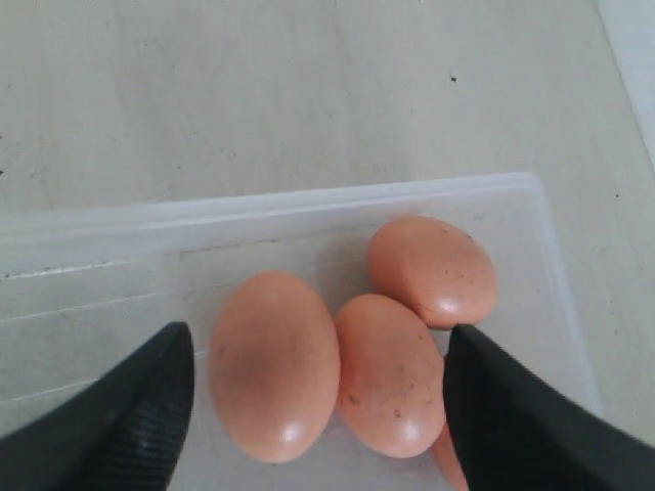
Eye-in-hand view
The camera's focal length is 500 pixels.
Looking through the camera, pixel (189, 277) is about 19 cm away.
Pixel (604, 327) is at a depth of 29 cm.
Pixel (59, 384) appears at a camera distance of 16 cm.
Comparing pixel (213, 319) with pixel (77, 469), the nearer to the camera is pixel (77, 469).
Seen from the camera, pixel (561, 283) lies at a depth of 28 cm.
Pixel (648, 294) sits 31 cm from the camera.
